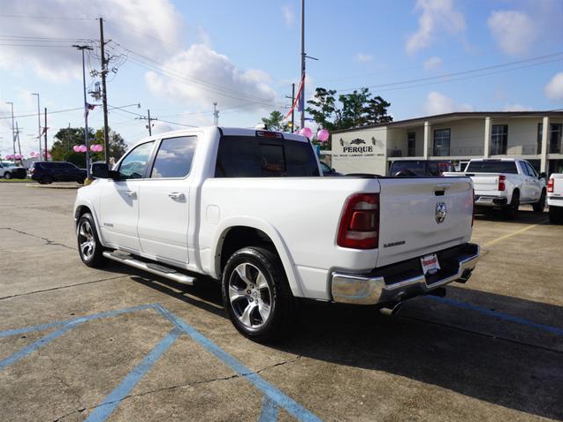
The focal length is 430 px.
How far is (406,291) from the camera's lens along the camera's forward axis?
317cm

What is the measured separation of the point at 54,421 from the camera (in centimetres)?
256

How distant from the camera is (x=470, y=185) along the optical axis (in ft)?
13.5

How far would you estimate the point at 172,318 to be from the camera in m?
4.30

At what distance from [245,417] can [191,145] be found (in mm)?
2785

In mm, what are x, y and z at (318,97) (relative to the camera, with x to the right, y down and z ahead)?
(5892, -18028, 68629)

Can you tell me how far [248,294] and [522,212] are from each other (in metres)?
14.9

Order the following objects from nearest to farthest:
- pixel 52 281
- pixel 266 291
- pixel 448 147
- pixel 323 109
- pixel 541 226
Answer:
pixel 266 291, pixel 52 281, pixel 541 226, pixel 448 147, pixel 323 109

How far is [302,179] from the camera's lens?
3.28m

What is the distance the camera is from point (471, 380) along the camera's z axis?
3.08 metres

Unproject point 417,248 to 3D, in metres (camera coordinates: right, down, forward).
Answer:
(1.07, 0.30, 3.41)

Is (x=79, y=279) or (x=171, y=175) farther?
(x=79, y=279)

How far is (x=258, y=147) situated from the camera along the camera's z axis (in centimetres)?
464

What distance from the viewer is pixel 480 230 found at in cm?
1040

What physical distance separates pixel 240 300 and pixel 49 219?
10.7m

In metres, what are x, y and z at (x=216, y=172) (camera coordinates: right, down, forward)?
(-0.64, -0.38, 4.25)

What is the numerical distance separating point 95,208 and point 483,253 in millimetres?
6233

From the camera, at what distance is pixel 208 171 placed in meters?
4.20

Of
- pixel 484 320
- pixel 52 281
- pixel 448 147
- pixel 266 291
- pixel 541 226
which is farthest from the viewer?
pixel 448 147

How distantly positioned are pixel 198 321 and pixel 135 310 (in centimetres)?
78

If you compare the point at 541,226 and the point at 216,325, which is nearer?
the point at 216,325

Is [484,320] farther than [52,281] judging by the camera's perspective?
No

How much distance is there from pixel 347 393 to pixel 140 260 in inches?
129
